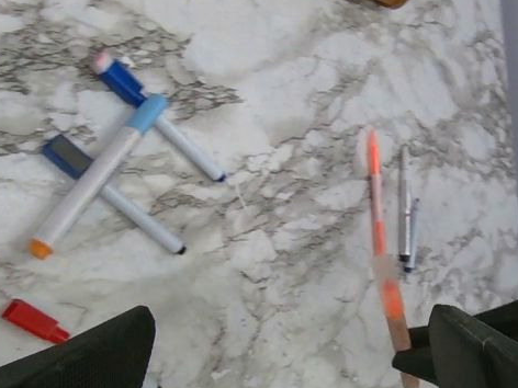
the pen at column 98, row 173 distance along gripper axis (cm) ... 13
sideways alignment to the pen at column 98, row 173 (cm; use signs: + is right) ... -11
